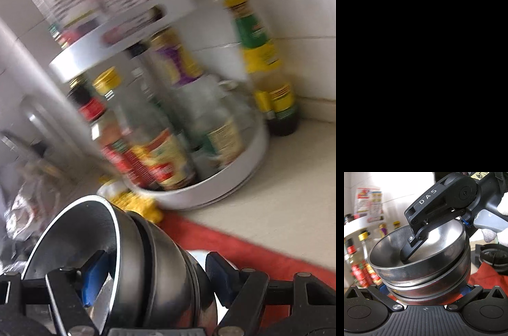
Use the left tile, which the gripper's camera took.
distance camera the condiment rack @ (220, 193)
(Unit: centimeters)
Around 40.0 centimeters.
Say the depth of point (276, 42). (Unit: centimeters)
Around 39.0 centimeters.
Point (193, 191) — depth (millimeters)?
Around 393 millimeters.
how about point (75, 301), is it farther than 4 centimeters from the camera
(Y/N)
Y.
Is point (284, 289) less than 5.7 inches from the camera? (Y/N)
Y.
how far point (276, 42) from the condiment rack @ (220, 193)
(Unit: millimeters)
Around 292 millimeters.
